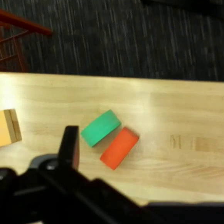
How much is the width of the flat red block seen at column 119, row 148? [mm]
roughly 37 mm
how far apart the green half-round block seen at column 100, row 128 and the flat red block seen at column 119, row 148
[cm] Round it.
roughly 5 cm
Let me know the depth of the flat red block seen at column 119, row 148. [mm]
roughly 536 mm
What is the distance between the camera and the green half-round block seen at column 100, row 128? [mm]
roughly 543 mm
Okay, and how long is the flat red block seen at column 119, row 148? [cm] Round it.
roughly 8 cm
